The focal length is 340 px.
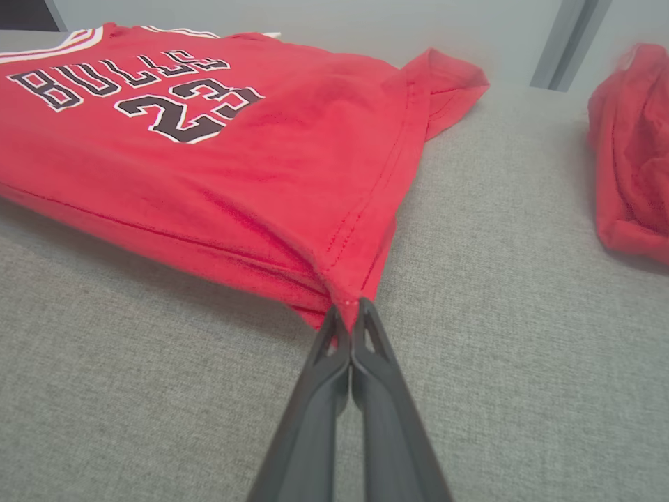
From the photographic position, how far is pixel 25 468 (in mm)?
122

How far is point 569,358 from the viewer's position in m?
0.142

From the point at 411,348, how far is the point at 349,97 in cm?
17.8

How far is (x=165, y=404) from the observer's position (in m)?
0.132

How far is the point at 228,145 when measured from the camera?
21.3 centimetres

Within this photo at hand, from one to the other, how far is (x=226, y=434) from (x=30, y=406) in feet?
0.273

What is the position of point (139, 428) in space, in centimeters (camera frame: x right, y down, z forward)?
(-7.5, 6.8, 12.8)

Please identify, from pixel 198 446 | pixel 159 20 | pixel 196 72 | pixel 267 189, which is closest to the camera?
pixel 198 446

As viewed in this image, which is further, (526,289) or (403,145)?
(403,145)

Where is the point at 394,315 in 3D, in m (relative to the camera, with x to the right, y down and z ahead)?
(0.027, 0.029, 0.153)

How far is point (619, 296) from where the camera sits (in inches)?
6.38

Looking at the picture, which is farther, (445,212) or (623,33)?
(623,33)

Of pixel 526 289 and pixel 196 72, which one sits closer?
pixel 526 289

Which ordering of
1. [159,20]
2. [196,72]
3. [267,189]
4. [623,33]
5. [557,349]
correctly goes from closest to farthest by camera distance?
1. [557,349]
2. [267,189]
3. [196,72]
4. [623,33]
5. [159,20]

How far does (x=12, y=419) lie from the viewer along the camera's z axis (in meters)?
0.132

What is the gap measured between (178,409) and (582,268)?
0.659 feet

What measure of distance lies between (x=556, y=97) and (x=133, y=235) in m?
0.354

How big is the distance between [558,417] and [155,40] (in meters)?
0.436

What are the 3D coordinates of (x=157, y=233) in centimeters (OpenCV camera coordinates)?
(-6.8, -0.7, 13.5)

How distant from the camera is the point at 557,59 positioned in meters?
0.544

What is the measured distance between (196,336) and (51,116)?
18.3cm

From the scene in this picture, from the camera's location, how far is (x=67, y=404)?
5.29 inches

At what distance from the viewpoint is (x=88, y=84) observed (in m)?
0.263
